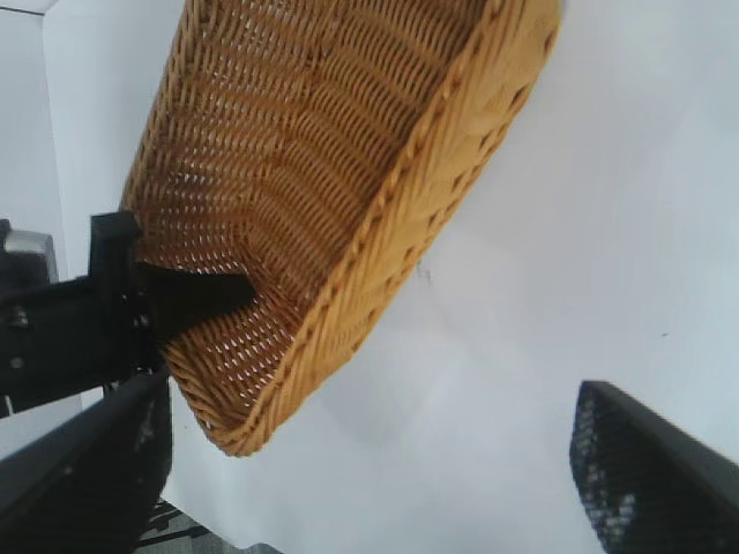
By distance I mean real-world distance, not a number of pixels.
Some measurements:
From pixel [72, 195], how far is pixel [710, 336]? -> 0.607 m
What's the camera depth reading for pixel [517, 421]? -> 0.293 m
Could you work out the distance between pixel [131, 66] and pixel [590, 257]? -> 0.434 m
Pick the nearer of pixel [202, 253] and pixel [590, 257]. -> Pixel [590, 257]
